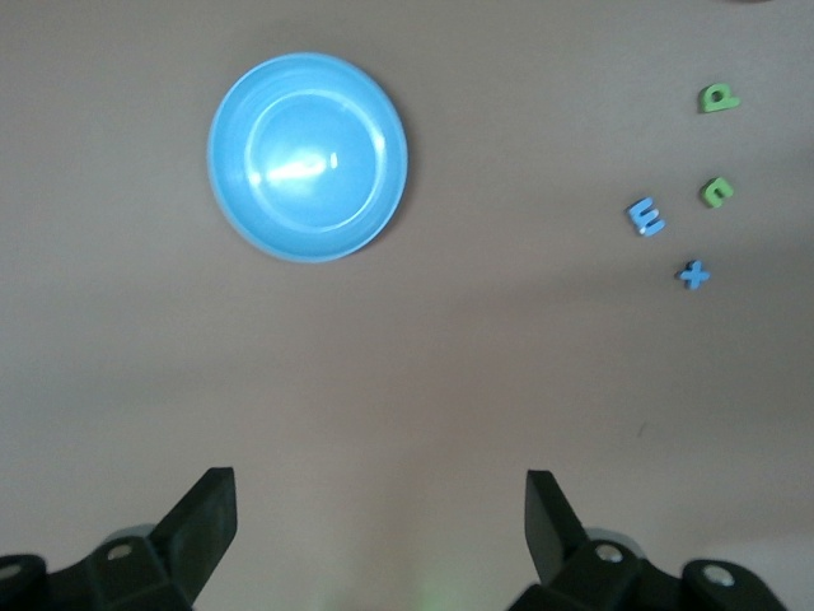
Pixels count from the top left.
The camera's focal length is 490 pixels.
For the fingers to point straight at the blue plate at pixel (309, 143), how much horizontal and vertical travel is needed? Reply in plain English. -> Aligning the claw with the blue plate in the gripper frame takes 0.094 m to the left and 0.204 m up.
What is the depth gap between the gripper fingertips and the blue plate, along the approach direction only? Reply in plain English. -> The blue plate lies ahead of the gripper tips, along the gripper axis, by 0.359 m.
